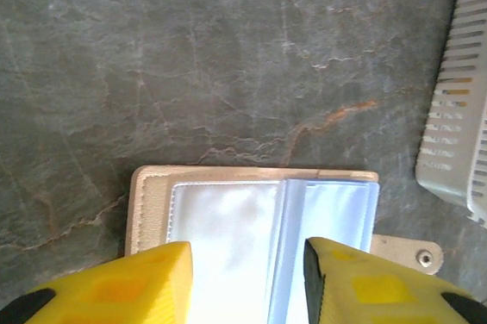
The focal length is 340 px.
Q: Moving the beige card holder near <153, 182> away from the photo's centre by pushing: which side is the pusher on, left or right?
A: right
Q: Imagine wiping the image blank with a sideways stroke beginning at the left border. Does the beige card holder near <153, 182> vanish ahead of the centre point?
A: yes
